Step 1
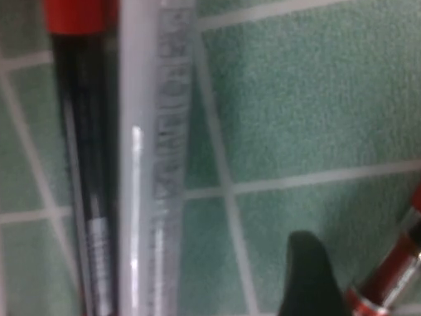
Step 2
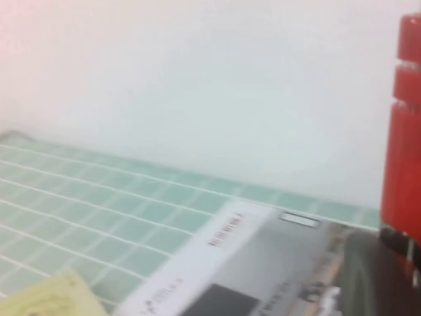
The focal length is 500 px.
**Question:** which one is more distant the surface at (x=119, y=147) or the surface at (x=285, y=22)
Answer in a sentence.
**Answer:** For the surface at (x=119, y=147) versus the surface at (x=285, y=22), the deeper object is the surface at (x=119, y=147).

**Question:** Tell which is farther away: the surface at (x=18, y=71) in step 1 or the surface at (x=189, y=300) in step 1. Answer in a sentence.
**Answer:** Of the surface at (x=18, y=71) in step 1 and the surface at (x=189, y=300) in step 1, the camera is farther from the surface at (x=189, y=300) in step 1.

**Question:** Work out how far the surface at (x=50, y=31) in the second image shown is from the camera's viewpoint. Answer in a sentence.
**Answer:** The surface at (x=50, y=31) in the second image shown has a depth from the camera of 671 mm.

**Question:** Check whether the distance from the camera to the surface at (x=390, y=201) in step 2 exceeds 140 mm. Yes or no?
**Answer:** No

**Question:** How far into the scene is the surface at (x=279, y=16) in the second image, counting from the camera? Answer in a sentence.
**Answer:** The surface at (x=279, y=16) in the second image sits 492 mm from the camera.

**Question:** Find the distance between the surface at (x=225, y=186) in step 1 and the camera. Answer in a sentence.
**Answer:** The surface at (x=225, y=186) in step 1 appears at a camera distance of 131 mm.

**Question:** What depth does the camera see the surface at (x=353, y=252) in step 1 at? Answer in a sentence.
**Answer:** From the lens, the surface at (x=353, y=252) in step 1 is about 130 mm away.

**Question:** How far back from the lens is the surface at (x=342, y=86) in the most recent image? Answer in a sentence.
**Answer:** In camera coordinates, the surface at (x=342, y=86) in the most recent image has a depth of 489 mm.

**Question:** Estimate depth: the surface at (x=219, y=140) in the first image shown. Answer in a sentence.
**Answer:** The distance between the camera and the surface at (x=219, y=140) in the first image shown comes out to 126 mm.

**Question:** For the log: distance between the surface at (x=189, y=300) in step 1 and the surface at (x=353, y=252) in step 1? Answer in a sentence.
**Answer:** The actual distance between the surface at (x=189, y=300) in step 1 and the surface at (x=353, y=252) in step 1 is close to 49 mm.

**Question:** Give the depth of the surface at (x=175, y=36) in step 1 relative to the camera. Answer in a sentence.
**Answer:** The surface at (x=175, y=36) in step 1 has a depth from the camera of 107 mm.

